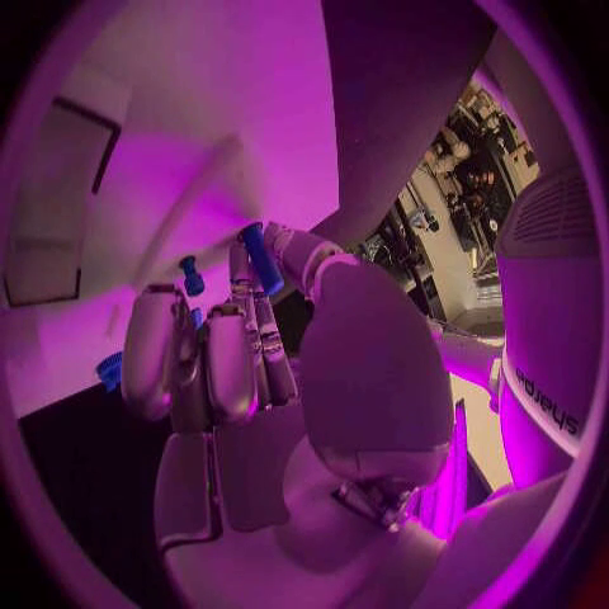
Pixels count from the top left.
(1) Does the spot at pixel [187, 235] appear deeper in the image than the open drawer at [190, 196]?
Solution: open drawer not visible
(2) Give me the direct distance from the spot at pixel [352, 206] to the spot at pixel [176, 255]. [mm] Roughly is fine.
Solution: 226
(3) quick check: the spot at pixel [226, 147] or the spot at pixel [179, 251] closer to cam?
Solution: spot at pixel [226, 147]
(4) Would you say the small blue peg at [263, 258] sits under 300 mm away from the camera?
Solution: yes
